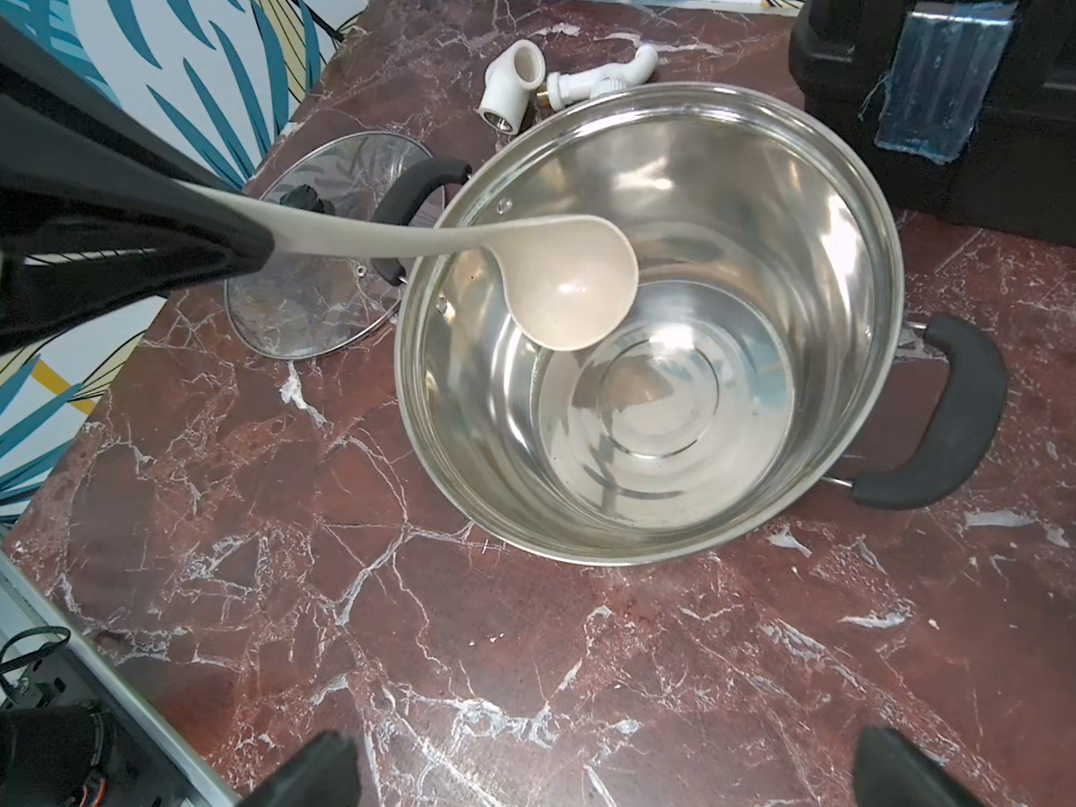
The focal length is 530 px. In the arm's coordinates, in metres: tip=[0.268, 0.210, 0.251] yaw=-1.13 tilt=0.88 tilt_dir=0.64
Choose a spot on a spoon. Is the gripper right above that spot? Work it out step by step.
Spoon: pixel (567, 260)
Where the gripper would land: (699, 710)
Gap right in the picture ≈ -0.057 m
Gap up in the picture ≈ 0.237 m
Picture right, in the arm's axes = (cos(yaw), sin(yaw)) = (cos(-1.13), sin(-1.13)) = (0.427, -0.904)
Picture up, in the arm's axes = (-sin(yaw), cos(yaw)) = (0.904, 0.427)
Move = gap right * picture right + gap up * picture up = -0.057 * (0.427, -0.904) + 0.237 * (0.904, 0.427) = (0.190, 0.153) m
Target = tip + move = (0.268, 0.210) + (0.190, 0.153) = (0.458, 0.363) m
Distance to move = sqrt(0.190^2 + 0.153^2) = 0.244 m
Lined up (within 0.02 m)? 0.244 >= 0.02, so no
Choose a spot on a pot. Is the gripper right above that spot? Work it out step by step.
Pot: pixel (624, 451)
Where the gripper would land: (699, 710)
Gap right in the picture ≈ -0.041 m
Gap up in the picture ≈ 0.153 m
Picture right, in the arm's axes = (cos(yaw), sin(yaw)) = (cos(-1.13), sin(-1.13)) = (0.427, -0.904)
Picture up, in the arm's axes = (-sin(yaw), cos(yaw)) = (0.904, 0.427)
Move = gap right * picture right + gap up * picture up = -0.041 * (0.427, -0.904) + 0.153 * (0.904, 0.427) = (0.121, 0.102) m
Target = tip + move = (0.268, 0.210) + (0.121, 0.102) = (0.389, 0.312) m
Distance to move = sqrt(0.121^2 + 0.102^2) = 0.158 m
Lined up (within 0.02 m)? 0.158 >= 0.02, so no
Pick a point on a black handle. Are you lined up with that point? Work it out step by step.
Black handle: pixel (966, 418)
Where the gripper would land: (699, 710)
Gap right in the picture ≈ 0.118 m
Gap up in the picture ≈ 0.101 m
Picture right, in the arm's axes = (cos(yaw), sin(yaw)) = (cos(-1.13), sin(-1.13)) = (0.427, -0.904)
Picture up, in the arm's axes = (-sin(yaw), cos(yaw)) = (0.904, 0.427)
Move = gap right * picture right + gap up * picture up = 0.118 * (0.427, -0.904) + 0.101 * (0.904, 0.427) = (0.142, -0.064) m
Target = tip + move = (0.268, 0.210) + (0.142, -0.064) = (0.410, 0.146) m
Distance to move = sqrt(0.142^2 + (-0.064)^2) = 0.156 m
Lined up (within 0.02 m)? 0.156 >= 0.02, so no
